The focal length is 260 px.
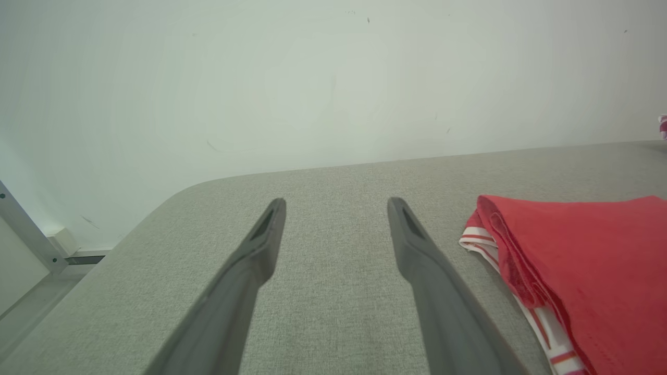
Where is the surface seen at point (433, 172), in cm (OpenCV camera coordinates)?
(15.7, -4.3, 40.5)

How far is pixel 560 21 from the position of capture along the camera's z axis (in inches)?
20.01

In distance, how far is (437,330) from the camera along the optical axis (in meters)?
0.066

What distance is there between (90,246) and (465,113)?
1.182 metres

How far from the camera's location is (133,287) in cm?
27.2

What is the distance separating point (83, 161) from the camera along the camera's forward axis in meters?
0.657

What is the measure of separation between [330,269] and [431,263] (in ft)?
0.605

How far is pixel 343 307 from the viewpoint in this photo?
21.9 cm

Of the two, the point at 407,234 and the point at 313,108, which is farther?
the point at 313,108

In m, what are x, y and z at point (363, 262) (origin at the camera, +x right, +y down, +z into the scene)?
(0.029, 0.064, 0.255)

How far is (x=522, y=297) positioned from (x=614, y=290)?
6.6 cm

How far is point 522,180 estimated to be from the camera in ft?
1.155

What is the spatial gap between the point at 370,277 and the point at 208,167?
1.927ft

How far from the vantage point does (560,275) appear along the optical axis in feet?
0.640

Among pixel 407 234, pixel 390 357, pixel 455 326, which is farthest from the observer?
pixel 390 357

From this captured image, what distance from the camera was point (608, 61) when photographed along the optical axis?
0.544 metres

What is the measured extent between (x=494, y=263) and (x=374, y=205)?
0.487 ft

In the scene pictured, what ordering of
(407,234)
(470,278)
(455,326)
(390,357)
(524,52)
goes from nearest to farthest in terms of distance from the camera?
(455,326) → (407,234) → (390,357) → (470,278) → (524,52)

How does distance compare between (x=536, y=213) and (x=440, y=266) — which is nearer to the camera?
(x=440, y=266)

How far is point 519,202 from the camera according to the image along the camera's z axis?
0.248 metres

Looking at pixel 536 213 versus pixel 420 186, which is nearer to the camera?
pixel 536 213

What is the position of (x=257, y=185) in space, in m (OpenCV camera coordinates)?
(-0.136, -0.023, 0.446)

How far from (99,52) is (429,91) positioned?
0.751 meters
